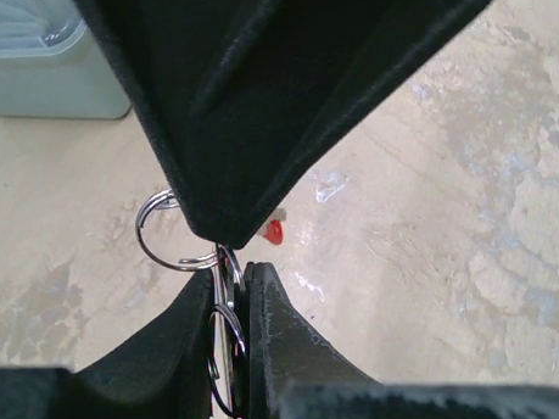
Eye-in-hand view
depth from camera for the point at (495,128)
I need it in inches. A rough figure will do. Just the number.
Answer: 16
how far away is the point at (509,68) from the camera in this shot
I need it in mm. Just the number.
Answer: 421
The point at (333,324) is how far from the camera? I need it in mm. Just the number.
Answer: 352
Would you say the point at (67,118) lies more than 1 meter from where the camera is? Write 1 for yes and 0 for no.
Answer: 0
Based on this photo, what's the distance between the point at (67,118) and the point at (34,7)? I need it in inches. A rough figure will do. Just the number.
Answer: 6
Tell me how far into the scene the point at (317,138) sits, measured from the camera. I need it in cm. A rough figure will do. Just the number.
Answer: 9
